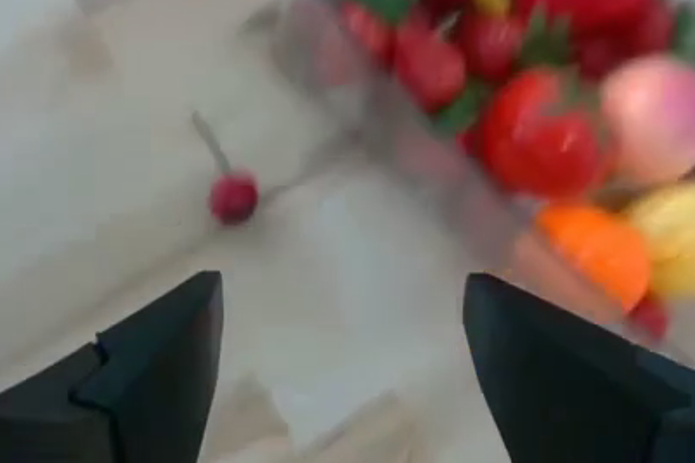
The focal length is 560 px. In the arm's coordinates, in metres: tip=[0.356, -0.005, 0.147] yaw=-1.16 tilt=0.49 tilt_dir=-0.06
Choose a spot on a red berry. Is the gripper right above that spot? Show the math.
Red berry: at (233, 198)
Going straight down, the gripper lands at: (245, 267)
Offset right in the picture ≈ -0.007 m
Offset up in the picture ≈ 0.028 m
Picture right, in the arm's axes = (cos(yaw), sin(yaw)) = (cos(-1.16), sin(-1.16)) = (0.399, -0.917)
Picture up, in the arm's axes = (-sin(yaw), cos(yaw)) = (0.917, 0.399)
Move = offset right * picture right + offset up * picture up = -0.007 * (0.399, -0.917) + 0.028 * (0.917, 0.399) = (0.023, 0.018) m
New position = tip + move = (0.356, -0.005) + (0.023, 0.018) = (0.379, 0.013) m
Length of the move = sqrt(0.023^2 + 0.018^2) = 0.029 m
Lined up (within 0.02 m)? 0.029 >= 0.02, so no
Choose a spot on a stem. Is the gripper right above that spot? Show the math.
Stem: at (203, 125)
Going straight down, the gripper lands at: (245, 267)
Offset right in the picture ≈ -0.018 m
Offset up in the picture ≈ 0.061 m
Picture right, in the arm's axes = (cos(yaw), sin(yaw)) = (cos(-1.16), sin(-1.16)) = (0.399, -0.917)
Picture up, in the arm's axes = (-sin(yaw), cos(yaw)) = (0.917, 0.399)
Move = offset right * picture right + offset up * picture up = -0.018 * (0.399, -0.917) + 0.061 * (0.917, 0.399) = (0.049, 0.041) m
New position = tip + move = (0.356, -0.005) + (0.049, 0.041) = (0.405, 0.036) m
Length of the move = sqrt(0.049^2 + 0.041^2) = 0.064 m
Lined up (within 0.02 m)? 0.064 >= 0.02, so no
